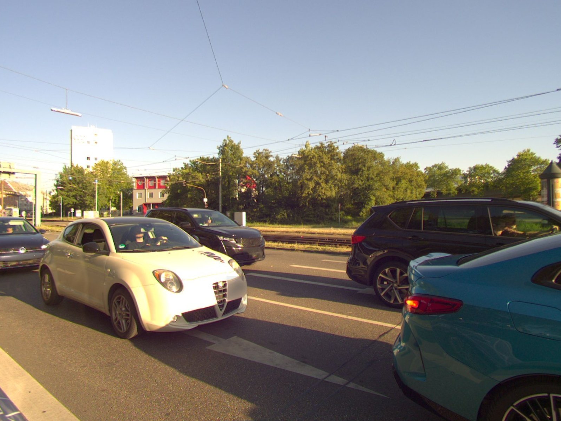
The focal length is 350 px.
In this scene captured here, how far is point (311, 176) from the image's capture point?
51092 mm

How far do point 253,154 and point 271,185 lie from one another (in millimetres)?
6884

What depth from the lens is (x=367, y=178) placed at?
162ft

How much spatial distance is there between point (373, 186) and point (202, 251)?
148ft

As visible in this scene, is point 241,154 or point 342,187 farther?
point 241,154

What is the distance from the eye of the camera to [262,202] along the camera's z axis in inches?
2258

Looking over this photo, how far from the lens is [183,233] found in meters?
5.68

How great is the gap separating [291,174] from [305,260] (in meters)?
46.3

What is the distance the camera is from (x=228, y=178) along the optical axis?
61964 mm

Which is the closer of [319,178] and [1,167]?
[1,167]

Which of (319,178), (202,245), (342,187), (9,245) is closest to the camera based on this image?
(202,245)

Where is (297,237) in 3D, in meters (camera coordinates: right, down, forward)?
(1.14, 1.81, 24.29)

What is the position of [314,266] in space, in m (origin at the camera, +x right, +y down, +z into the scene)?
(0.95, 1.53, 9.86)

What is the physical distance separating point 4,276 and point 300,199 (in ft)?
140

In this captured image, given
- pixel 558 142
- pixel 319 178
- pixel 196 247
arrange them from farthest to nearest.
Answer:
1. pixel 558 142
2. pixel 319 178
3. pixel 196 247

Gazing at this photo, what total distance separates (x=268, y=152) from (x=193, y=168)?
19.2 metres

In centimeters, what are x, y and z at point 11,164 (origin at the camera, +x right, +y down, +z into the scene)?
(-2811, -472, 3513)

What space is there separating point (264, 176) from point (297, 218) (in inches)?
450

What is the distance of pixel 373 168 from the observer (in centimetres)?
4855

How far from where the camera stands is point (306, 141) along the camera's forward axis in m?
51.9

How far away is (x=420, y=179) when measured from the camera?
62517mm

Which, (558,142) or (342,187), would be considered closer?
(342,187)

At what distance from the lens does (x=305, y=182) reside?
155 feet
